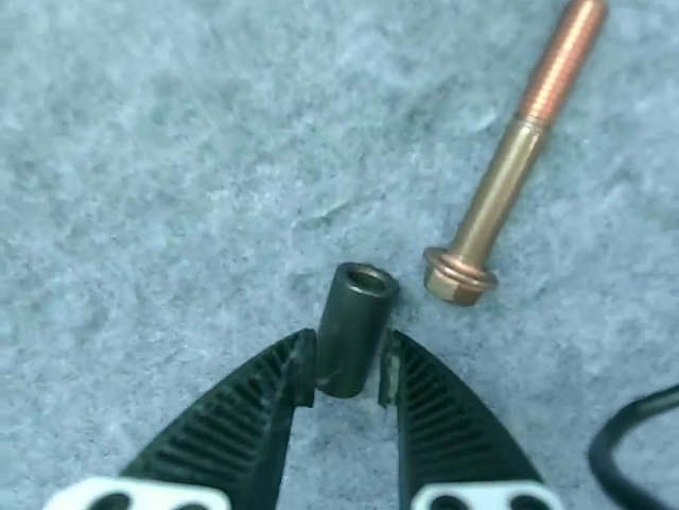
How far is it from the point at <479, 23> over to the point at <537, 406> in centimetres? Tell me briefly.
~11.0 cm

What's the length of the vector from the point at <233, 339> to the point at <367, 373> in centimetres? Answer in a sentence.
I'd say 4.4 cm.

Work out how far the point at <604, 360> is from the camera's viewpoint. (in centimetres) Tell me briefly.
14.0 cm from the camera.

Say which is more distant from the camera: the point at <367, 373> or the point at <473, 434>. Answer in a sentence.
The point at <367, 373> is more distant.

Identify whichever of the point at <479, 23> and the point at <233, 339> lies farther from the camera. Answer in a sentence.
I'd go with the point at <233, 339>.

